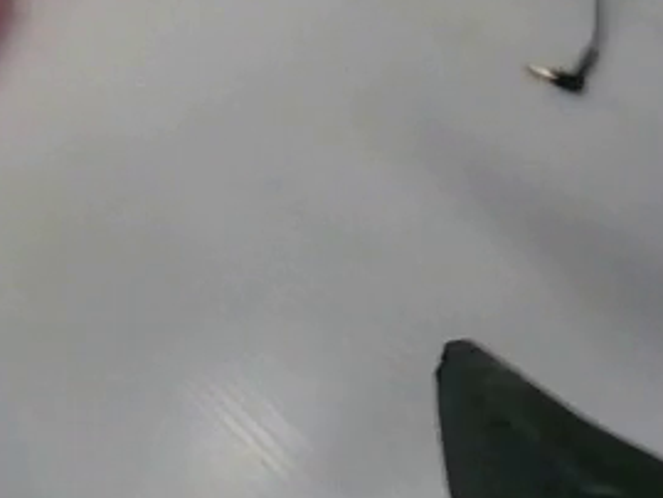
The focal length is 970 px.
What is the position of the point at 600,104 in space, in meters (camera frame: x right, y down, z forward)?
(0.114, -0.062, 0.424)

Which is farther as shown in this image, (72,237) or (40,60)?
(40,60)

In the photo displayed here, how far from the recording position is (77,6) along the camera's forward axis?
54.8cm

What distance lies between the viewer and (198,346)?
403 mm

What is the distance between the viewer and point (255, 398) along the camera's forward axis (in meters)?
0.384

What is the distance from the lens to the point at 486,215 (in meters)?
0.406

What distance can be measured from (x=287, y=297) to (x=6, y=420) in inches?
5.18

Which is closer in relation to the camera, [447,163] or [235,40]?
[447,163]

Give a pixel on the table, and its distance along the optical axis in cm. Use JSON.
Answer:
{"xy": [213, 368], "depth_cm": 39.6}

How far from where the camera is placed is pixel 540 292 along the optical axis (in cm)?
38.2

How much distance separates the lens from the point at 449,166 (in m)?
0.425

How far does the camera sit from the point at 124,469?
379 mm

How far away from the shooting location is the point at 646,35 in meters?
0.439

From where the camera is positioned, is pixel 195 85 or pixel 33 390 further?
pixel 195 85

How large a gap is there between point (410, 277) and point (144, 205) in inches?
5.34

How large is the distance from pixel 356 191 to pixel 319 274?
1.73 inches

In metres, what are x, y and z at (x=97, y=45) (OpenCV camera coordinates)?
(-0.130, -0.112, 0.525)

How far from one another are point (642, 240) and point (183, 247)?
0.631ft
